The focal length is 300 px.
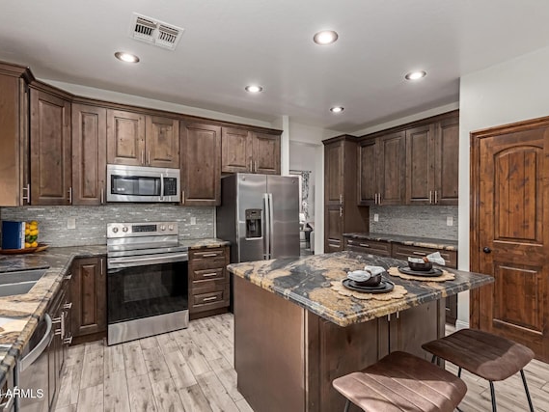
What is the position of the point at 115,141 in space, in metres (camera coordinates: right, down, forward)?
(-1.75, -0.71, 3.37)

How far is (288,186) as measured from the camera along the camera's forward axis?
13.2 ft

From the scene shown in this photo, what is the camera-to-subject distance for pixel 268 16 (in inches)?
83.5

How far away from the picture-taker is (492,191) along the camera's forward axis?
9.25 feet

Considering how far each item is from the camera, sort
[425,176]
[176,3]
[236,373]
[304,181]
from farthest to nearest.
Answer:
[304,181] → [425,176] → [236,373] → [176,3]

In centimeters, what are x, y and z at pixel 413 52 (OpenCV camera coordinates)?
(121, -133, 258)

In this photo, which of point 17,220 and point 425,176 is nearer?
point 17,220

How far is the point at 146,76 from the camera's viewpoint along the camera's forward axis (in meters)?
3.14

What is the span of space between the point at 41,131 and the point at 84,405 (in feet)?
7.63

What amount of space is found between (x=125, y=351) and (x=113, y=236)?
1.20 metres

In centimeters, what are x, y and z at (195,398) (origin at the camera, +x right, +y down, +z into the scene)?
(-55, 136, 214)

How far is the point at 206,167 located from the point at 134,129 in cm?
92

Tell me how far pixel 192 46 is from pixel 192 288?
2.51m

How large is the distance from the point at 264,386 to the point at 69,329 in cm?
197

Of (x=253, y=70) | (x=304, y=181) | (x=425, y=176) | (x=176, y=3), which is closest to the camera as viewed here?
(x=176, y=3)

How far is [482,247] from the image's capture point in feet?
9.51

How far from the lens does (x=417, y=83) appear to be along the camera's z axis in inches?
127

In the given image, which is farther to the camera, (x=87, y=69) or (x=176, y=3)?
(x=87, y=69)

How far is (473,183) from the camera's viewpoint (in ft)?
9.70

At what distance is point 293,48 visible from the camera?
2543 mm

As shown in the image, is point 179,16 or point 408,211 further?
point 408,211

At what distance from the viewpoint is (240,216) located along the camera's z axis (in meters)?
3.70

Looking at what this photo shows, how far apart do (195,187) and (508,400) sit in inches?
139
